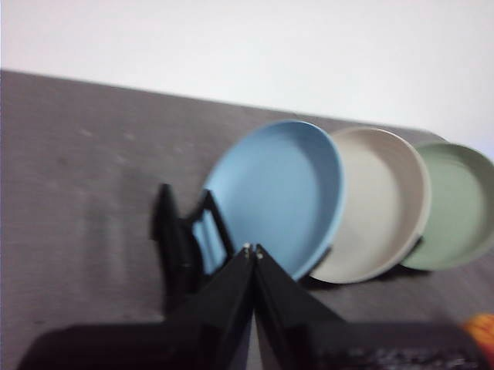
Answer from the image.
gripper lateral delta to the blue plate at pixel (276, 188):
27 mm to the right
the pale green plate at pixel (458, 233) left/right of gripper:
right
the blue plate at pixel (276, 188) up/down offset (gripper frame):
71 mm down
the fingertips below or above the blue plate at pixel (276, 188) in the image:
below
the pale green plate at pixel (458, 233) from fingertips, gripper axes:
273 mm to the right, 151 mm down and 301 mm forward
